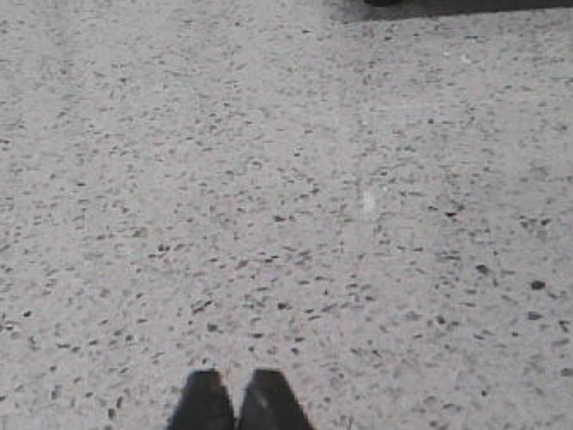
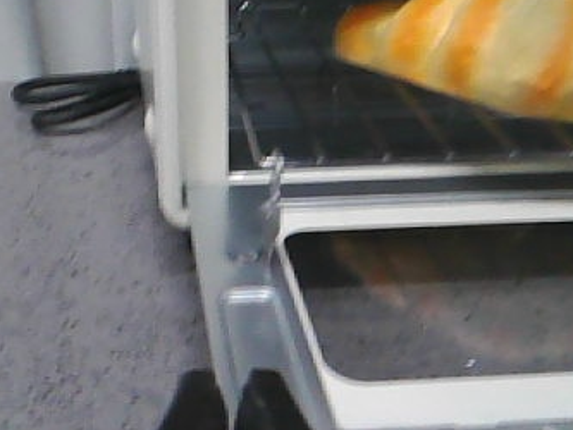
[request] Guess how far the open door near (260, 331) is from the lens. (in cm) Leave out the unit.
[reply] 27.1
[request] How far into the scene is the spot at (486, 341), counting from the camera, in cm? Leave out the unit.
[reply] 31.9
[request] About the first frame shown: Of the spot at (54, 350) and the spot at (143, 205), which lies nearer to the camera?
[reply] spot at (54, 350)
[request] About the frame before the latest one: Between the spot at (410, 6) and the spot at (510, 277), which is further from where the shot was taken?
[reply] spot at (410, 6)
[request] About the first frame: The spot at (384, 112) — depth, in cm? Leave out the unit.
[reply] 26.8
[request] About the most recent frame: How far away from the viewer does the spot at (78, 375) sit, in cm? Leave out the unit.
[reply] 30.5
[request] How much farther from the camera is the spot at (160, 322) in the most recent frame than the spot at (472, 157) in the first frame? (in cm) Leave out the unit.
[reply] 8.9
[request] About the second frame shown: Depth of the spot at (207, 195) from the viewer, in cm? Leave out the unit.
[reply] 33.8
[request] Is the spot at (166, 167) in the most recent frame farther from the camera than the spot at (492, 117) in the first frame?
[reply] Yes.
